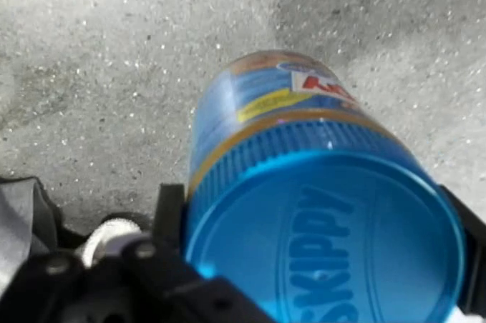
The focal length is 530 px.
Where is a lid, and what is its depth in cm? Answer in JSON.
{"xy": [329, 234], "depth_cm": 13.7}
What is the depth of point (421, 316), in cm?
14.0
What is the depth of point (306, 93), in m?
0.162
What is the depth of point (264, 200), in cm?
13.2
